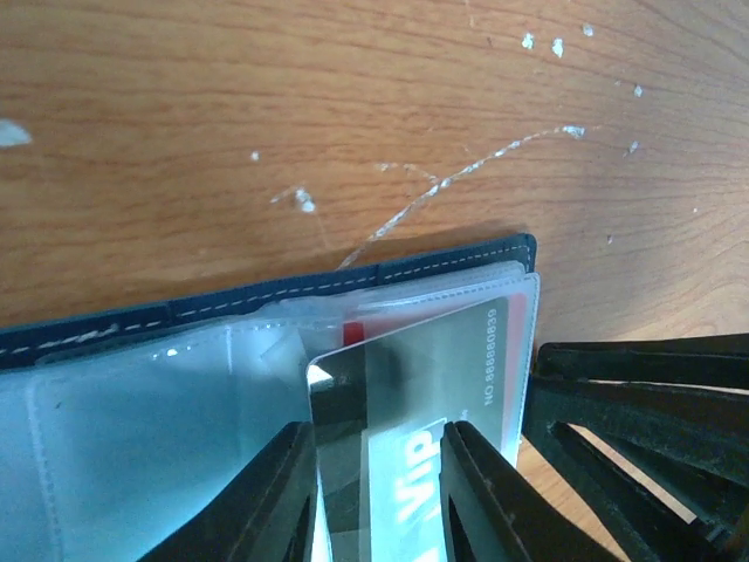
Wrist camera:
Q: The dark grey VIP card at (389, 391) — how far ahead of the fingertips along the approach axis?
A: 0.008 meters.
